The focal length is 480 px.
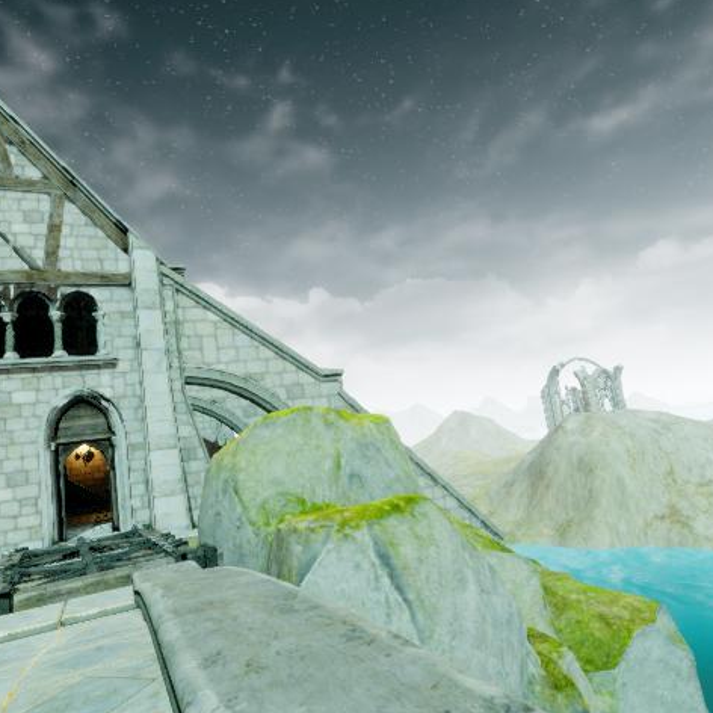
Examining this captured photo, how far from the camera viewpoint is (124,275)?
11890 millimetres

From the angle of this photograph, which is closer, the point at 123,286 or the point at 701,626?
the point at 123,286

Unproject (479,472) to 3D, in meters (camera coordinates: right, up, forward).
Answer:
(15.35, -14.84, 62.06)

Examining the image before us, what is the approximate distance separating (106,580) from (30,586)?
103cm

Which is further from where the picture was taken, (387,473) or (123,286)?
(123,286)

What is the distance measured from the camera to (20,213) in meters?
11.2

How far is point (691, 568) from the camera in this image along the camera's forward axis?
30017 mm

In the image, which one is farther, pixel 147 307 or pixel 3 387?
pixel 147 307

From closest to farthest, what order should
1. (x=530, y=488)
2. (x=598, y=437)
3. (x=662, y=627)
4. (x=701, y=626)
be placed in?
1. (x=662, y=627)
2. (x=701, y=626)
3. (x=598, y=437)
4. (x=530, y=488)

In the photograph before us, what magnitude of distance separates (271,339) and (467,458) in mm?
65366

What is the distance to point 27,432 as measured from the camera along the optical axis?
33.6 feet

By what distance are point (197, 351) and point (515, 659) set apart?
9.57 m

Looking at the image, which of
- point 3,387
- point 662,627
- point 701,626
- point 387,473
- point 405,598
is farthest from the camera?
point 701,626

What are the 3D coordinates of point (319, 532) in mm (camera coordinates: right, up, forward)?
(-422, -1937, 5188)

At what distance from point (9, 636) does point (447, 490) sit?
1220 centimetres

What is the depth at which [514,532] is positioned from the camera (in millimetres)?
37106

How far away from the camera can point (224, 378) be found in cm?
1247

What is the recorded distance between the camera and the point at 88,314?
2070 cm

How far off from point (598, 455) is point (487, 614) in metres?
33.3

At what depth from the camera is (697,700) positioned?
425 inches

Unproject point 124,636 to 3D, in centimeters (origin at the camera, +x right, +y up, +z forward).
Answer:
(-176, -212, 344)

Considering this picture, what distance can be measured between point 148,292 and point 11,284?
3.00 m

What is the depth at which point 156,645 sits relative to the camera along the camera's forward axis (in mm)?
2177
